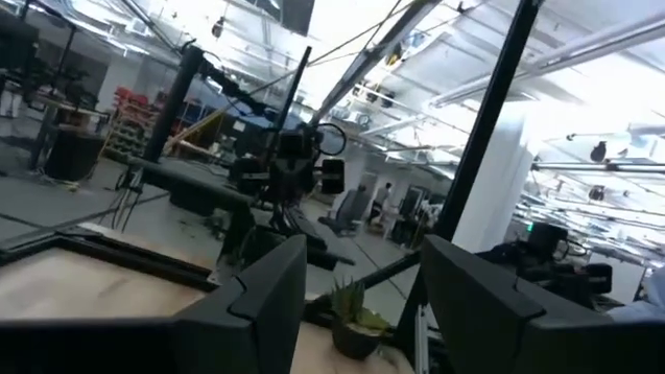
pixel <315, 22> depth (from camera) ... 4.0 m.
pixel <606, 219> depth ... 4.2 m.
est. distance pixel <470, 233> to pixel <591, 135> ... 2.0 m.
pixel <591, 135> depth estimate ... 4.1 m.
pixel <112, 257> depth estimate ... 0.6 m.
pixel <470, 233>/pixel <497, 345> closer to camera ... Pixel <497, 345>.
3D distance between pixel <606, 219> and pixel <112, 257> ... 5.2 m.
straight-line distance pixel <634, 112> to pixel <315, 22> ... 3.6 m.
